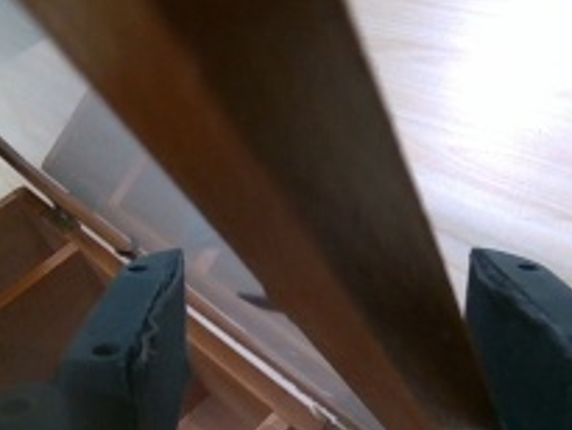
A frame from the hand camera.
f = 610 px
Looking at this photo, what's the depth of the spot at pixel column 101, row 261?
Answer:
241 millimeters
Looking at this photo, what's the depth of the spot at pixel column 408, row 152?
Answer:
332 millimeters
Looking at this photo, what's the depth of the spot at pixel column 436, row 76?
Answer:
378 millimeters
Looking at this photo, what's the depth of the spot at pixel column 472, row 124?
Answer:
337 millimeters
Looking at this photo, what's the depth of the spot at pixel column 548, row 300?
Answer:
83 millimeters
